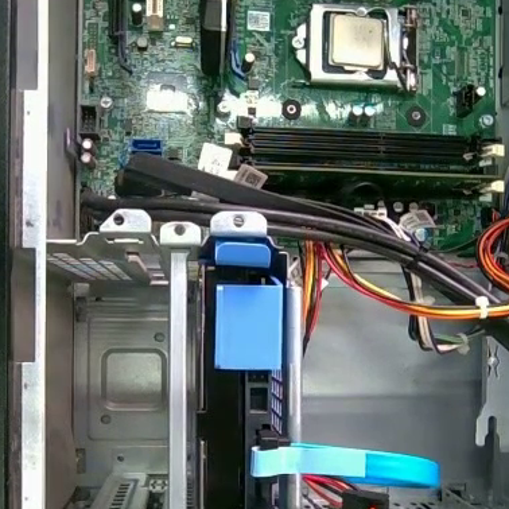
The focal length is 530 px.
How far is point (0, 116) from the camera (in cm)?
14.1
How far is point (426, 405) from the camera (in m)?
0.333
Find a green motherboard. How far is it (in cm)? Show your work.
Position in the image: (147, 92)
Opposite edges: (80, 96), (494, 96)
Apparent span = 494 − 80 = 414 px
Real span ≈ 24.7 cm
Depth = focal length × real span ÷ apparent span = 530 × 24.7 ÷ 414 = 31.6 cm
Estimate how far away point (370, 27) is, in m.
0.306
